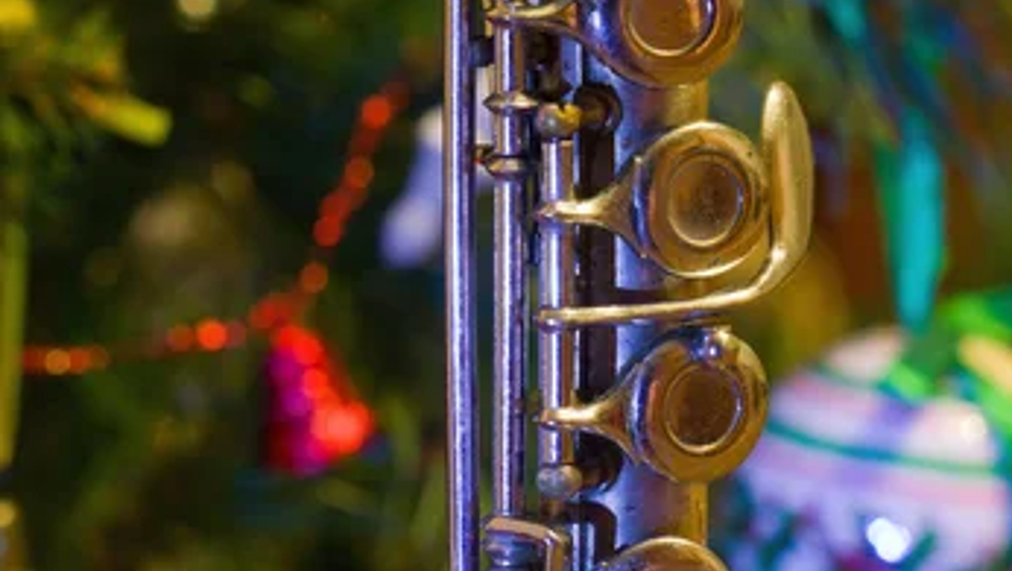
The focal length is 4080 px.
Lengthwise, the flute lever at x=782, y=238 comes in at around four centimetres.
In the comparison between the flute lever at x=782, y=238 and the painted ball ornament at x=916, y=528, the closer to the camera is the flute lever.
